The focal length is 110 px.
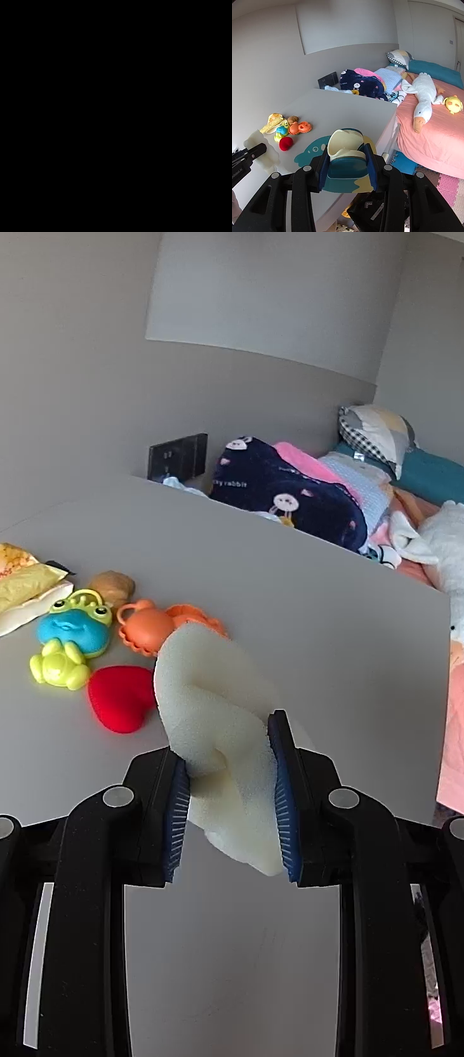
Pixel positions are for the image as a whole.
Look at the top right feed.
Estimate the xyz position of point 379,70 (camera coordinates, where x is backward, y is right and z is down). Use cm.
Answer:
(-106.4, 33.1, -48.6)

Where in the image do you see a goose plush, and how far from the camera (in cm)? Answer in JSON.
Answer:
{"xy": [422, 99], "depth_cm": 71.4}

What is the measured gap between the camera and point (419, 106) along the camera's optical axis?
67.3cm

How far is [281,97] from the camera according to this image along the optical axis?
49.0 centimetres

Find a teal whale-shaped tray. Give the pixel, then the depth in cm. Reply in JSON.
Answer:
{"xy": [345, 169], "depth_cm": 9.6}

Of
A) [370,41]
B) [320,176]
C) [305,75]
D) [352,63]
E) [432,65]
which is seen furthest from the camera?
[432,65]

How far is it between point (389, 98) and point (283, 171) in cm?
82.3

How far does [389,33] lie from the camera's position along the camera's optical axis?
1509mm

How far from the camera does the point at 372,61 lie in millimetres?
1169

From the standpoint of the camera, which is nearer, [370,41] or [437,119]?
[437,119]

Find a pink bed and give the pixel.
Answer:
[445,135]

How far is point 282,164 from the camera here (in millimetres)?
242

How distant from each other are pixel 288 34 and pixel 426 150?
46.70 inches

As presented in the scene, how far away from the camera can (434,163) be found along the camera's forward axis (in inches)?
26.12

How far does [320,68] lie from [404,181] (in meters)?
0.71

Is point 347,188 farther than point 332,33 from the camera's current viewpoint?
No

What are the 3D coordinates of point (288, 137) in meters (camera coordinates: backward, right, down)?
(-0.295, -0.181, 0.064)

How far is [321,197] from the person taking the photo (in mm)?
171

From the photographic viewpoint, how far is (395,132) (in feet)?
2.25

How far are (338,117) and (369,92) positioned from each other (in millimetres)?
312
